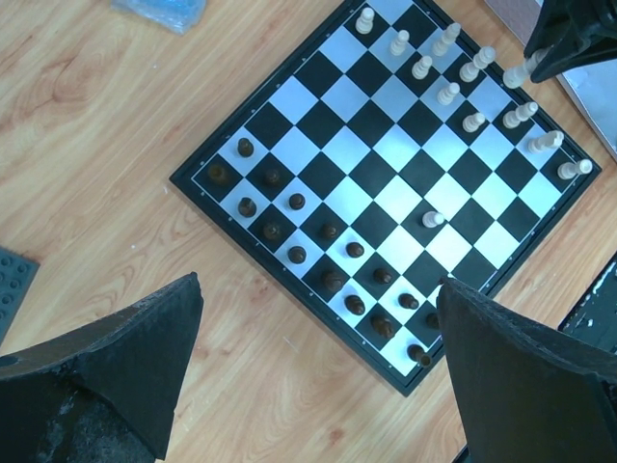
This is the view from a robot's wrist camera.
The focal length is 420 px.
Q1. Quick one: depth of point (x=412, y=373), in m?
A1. 0.41m

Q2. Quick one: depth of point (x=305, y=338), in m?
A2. 0.42m

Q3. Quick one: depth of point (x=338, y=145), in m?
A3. 0.41m

